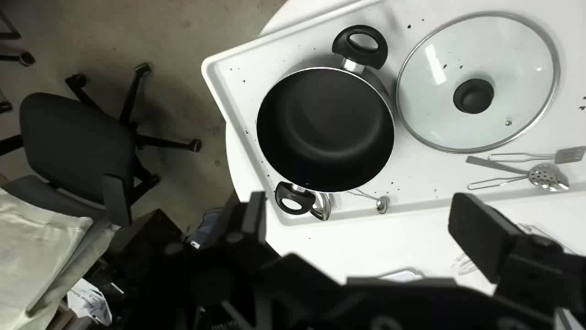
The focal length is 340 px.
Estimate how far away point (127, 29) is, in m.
1.428
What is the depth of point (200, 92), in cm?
151.5
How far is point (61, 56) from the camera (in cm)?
159.1
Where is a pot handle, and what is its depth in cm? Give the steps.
Pixel: (371, 57)
Opposite edges: (338, 34), (386, 54)
Size in pixels = √((386 - 338)² + (54 - 34)²) = 52 px
Actual size ≈ 7.6 cm
Depth = focal length · actual size / size in pixels = 340 · 7.6 / 52 = 49.7 cm
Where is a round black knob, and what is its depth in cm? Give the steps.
Pixel: (474, 92)
Opposite edges: (473, 79), (473, 113)
Size in pixels = 113 - 79 = 34 px
Actual size ≈ 5.6 cm
Depth = focal length · actual size / size in pixels = 340 · 5.6 / 34 = 56.0 cm
